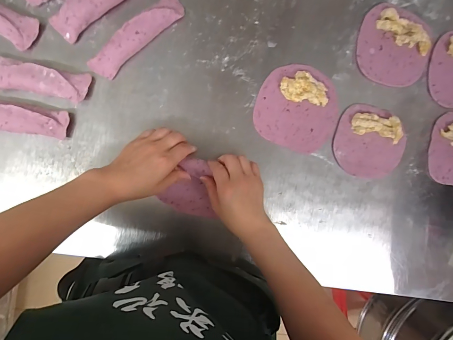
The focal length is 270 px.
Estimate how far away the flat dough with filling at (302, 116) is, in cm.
46.8
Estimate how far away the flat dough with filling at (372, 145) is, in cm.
48.6
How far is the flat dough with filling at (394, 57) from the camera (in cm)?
47.7
